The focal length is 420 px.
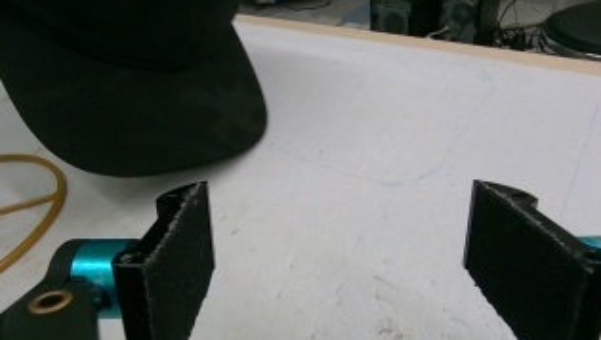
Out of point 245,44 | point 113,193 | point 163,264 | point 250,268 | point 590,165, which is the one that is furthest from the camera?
point 245,44

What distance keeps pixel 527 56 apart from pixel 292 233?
0.278 meters

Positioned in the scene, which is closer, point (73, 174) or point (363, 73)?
point (73, 174)

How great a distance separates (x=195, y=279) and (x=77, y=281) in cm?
2.6

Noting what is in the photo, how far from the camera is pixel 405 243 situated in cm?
20.8

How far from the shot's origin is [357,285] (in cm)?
19.0

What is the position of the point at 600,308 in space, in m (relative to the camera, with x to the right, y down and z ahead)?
(0.051, 0.024, 0.070)

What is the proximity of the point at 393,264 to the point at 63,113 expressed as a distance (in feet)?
0.624

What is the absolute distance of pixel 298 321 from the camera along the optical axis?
0.585 ft

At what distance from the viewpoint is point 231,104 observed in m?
0.285

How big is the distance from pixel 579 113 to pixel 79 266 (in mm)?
314

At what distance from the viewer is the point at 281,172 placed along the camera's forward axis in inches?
10.59

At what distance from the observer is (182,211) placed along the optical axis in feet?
0.294

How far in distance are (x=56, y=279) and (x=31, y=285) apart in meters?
0.175

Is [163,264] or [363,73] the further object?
[363,73]

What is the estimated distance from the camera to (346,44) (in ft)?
1.419

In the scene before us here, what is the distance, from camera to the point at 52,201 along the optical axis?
0.272 meters

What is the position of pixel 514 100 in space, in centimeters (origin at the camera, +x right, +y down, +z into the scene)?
(15.6, -5.1, 30.6)

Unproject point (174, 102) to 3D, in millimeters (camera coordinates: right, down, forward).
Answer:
(-77, -41, 256)

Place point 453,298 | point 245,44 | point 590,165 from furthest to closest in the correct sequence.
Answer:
point 245,44 > point 590,165 > point 453,298

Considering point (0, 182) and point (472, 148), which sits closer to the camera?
point (472, 148)

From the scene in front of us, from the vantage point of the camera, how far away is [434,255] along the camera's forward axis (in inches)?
7.86

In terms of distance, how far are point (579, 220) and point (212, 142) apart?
0.210m
